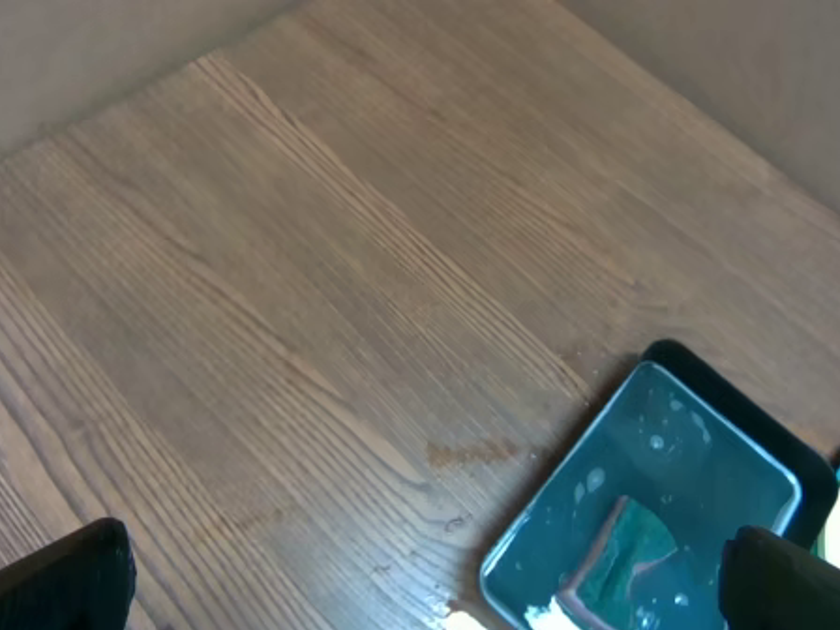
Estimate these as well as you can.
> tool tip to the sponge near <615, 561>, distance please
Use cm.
41.4 centimetres
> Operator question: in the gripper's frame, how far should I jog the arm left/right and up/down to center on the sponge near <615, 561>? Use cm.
14.1 centimetres to the right, then 28.1 centimetres down
